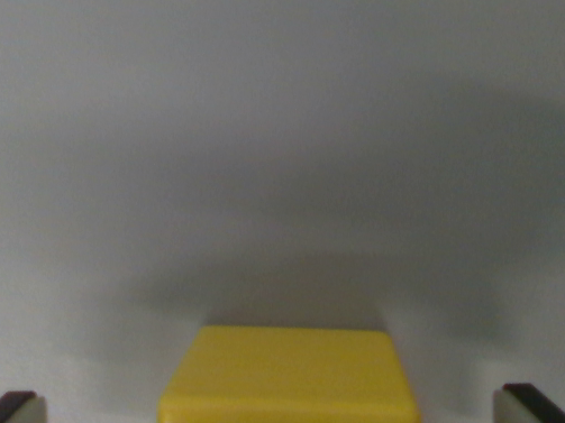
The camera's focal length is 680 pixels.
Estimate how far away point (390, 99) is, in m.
0.156
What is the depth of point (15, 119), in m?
0.160
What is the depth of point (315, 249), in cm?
15.9
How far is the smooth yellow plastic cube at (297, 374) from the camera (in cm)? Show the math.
True size ≈ 4.4 cm
Endpoints: (174, 374), (403, 374)
Apparent size = 403 - 174 = 229 px
Depth = focal length * true size / apparent size = 680 * 4.4 / 229 = 13.1 cm
